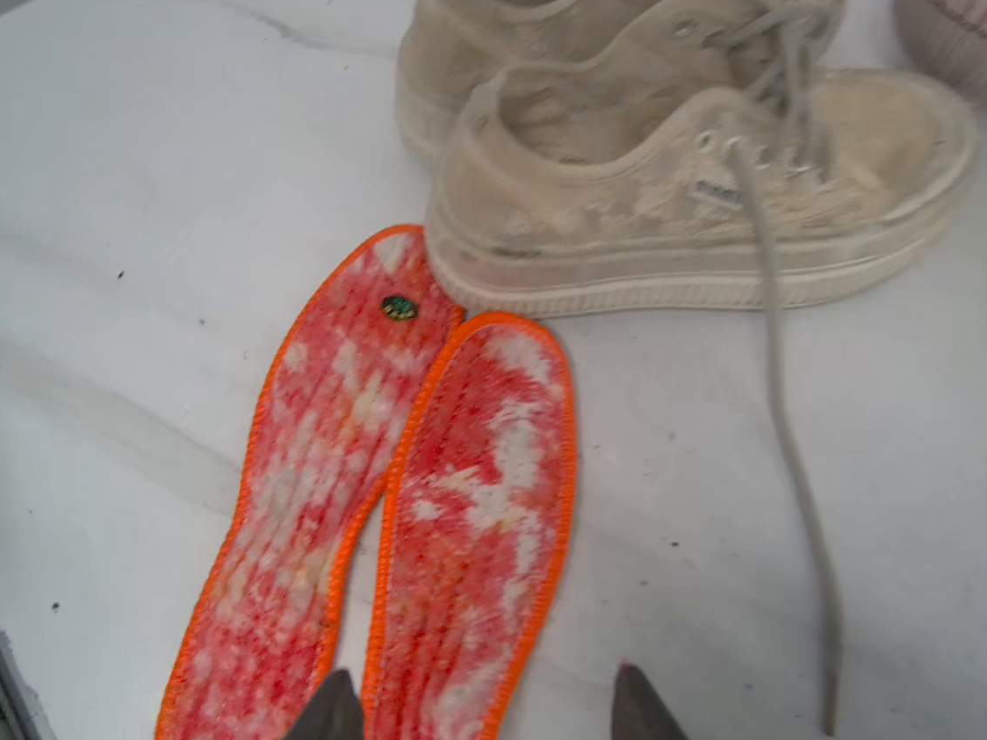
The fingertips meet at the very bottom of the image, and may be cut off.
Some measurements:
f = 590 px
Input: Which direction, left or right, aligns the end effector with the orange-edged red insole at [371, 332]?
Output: Left
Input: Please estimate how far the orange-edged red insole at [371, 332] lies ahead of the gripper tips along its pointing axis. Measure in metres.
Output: Roughly 0.189 m
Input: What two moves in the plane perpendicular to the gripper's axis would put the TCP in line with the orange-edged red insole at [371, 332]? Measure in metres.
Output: Left by 0.053 m and down by 0.021 m
